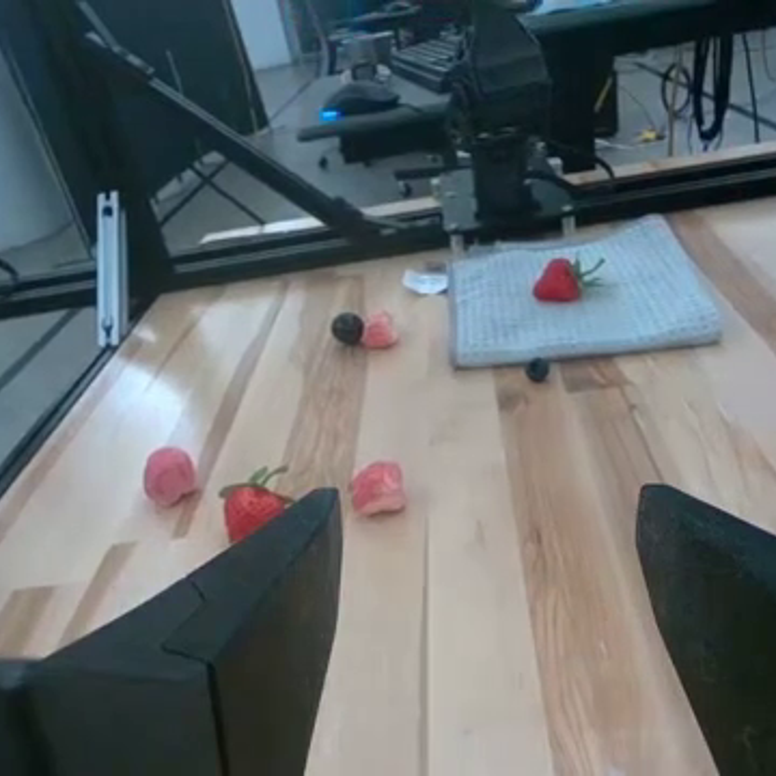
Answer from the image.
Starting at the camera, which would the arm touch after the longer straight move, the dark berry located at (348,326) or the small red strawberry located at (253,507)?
the dark berry

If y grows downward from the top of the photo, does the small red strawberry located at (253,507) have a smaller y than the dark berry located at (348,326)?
no

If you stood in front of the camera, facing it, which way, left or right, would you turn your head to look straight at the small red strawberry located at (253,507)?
right

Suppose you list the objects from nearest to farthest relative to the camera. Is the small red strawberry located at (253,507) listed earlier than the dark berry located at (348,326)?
yes

